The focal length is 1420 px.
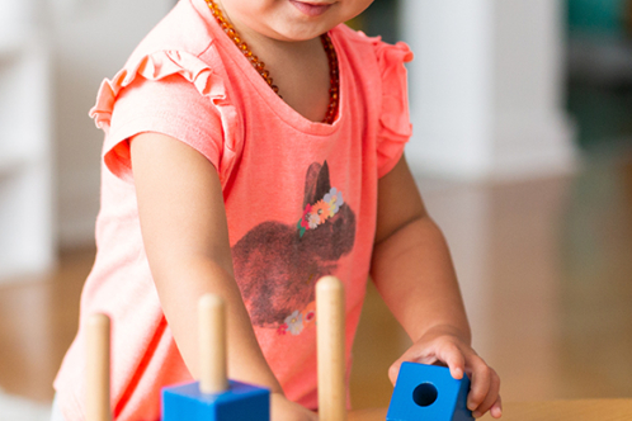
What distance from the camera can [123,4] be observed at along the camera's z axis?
2958 millimetres

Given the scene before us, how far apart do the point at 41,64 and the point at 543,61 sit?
5.06 ft

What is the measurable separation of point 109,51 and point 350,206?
84.0 inches

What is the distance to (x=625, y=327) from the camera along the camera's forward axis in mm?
2384

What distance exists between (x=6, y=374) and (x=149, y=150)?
1.45 meters

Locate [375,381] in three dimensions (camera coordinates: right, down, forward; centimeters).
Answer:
(9, 25, 212)

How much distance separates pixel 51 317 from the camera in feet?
8.08

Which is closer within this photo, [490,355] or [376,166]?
[376,166]

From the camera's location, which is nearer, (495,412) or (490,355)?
(495,412)

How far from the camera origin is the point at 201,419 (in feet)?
1.87

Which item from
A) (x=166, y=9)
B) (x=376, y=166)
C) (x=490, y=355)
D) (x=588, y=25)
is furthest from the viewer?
(x=588, y=25)

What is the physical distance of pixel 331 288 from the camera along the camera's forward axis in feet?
1.98

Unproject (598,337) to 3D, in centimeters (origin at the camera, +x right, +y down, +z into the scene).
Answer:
(46, 21, 233)

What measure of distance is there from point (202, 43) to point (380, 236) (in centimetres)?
21

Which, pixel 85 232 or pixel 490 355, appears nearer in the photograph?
pixel 490 355

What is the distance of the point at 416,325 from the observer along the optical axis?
0.90 metres

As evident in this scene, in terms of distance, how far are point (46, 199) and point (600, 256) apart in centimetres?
109

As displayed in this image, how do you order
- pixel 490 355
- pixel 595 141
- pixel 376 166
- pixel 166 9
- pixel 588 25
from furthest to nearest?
pixel 588 25, pixel 595 141, pixel 166 9, pixel 490 355, pixel 376 166

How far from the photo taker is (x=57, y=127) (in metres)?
2.91

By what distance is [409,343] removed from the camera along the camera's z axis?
2.20m

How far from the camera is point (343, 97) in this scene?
90 cm

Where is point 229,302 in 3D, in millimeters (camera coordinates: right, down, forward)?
(-45, 48, 740)

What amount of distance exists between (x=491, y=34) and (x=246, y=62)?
2.84 m
